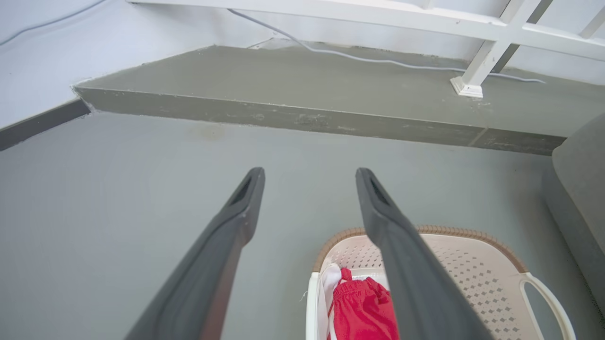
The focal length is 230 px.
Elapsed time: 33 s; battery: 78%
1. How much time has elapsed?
The elapsed time is 33 seconds.
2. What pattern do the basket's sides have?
Rows of small holes
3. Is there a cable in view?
Yes, there is.
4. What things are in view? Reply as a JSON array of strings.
["laundry basket", "red cloth", "white cloth", "cable", "white railing", "raised grey step", "grey floor", "white wall", "gripper fingers"]
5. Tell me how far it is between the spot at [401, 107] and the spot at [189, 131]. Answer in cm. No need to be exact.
53cm
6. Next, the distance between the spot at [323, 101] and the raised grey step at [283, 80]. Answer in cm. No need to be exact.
13cm
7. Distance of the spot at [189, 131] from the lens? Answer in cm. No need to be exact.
58cm
